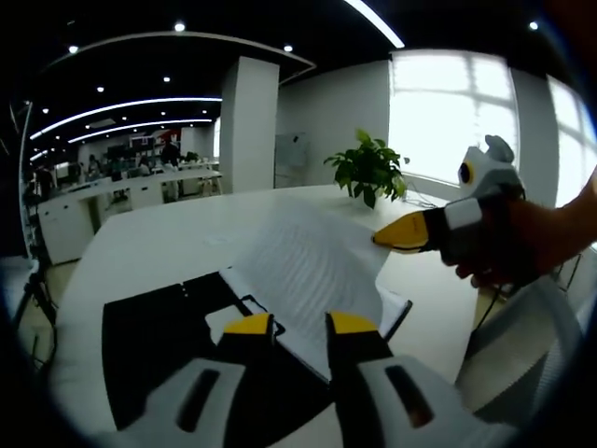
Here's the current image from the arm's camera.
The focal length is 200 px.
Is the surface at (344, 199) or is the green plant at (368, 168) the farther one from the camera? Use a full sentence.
Between the surface at (344, 199) and the green plant at (368, 168), the greater distance from the camera belongs to the surface at (344, 199).
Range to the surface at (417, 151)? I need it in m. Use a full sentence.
From where the picture was taken, the surface at (417, 151) is about 2.03 m away.
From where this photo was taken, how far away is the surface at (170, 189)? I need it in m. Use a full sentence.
The camera's distance to the surface at (170, 189) comes out to 3.74 m.
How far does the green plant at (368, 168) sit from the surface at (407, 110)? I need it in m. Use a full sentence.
Taking depth into account, the surface at (407, 110) and the green plant at (368, 168) are 1.98 m apart.
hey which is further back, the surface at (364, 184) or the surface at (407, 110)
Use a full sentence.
Ranking the surface at (364, 184) and the surface at (407, 110) by depth, the farther comes out as the surface at (407, 110).
